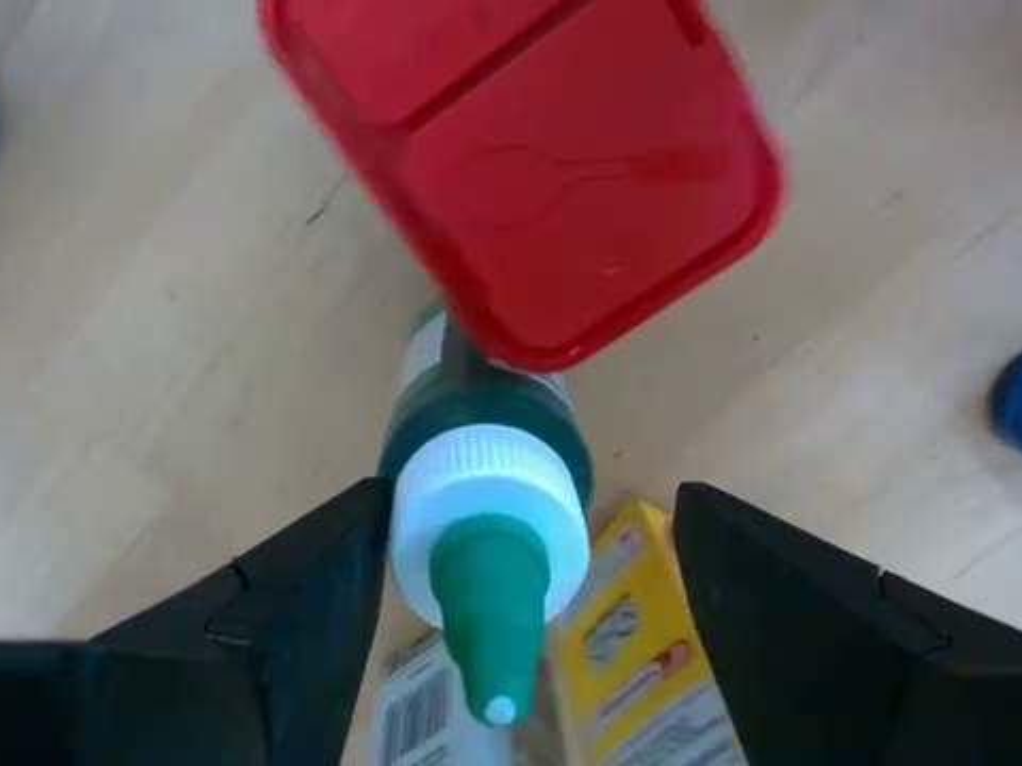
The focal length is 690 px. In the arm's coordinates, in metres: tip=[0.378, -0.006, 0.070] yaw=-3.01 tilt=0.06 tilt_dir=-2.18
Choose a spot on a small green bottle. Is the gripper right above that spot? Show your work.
Small green bottle: pixel (482, 452)
Going straight down, the gripper lands at: (529, 510)
Offset right in the image ≈ -0.009 m
Offset up in the image ≈ 0.015 m
Image right, in the arm's axes = (cos(yaw), sin(yaw)) = (cos(-3.01), sin(-3.01)) = (-0.991, -0.131)
Image up, in the arm's axes = (-sin(yaw), cos(yaw)) = (0.131, -0.991)
Move = offset right × image right + offset up × image up = -0.009 × (-0.991, -0.131) + 0.015 × (0.131, -0.991) = (0.011, -0.014) m
Goal = tip + move = (0.378, -0.006) + (0.011, -0.014) = (0.389, -0.020) m
Distance to move = √(0.011² + (-0.014)²) = 0.018 m
Lined up (within 0.02 m)? 0.018 < 0.02, so yes
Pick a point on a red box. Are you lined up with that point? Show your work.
Red box: pixel (524, 171)
Going straight down, the gripper lands at: (529, 510)
Offset right in the image ≈ -0.003 m
Offset up in the image ≈ 0.051 m
Image right, in the arm's axes = (cos(yaw), sin(yaw)) = (cos(-3.01), sin(-3.01)) = (-0.991, -0.131)
Image up, in the arm's axes = (-sin(yaw), cos(yaw)) = (0.131, -0.991)
Move = offset right × image right + offset up × image up = -0.003 × (-0.991, -0.131) + 0.051 × (0.131, -0.991) = (0.010, -0.050) m
Goal = tip + move = (0.378, -0.006) + (0.010, -0.050) = (0.388, -0.056) m
Distance to move = √(0.010² + (-0.050)²) = 0.051 m
Lined up (within 0.02 m)? 0.051 ≥ 0.02, so no
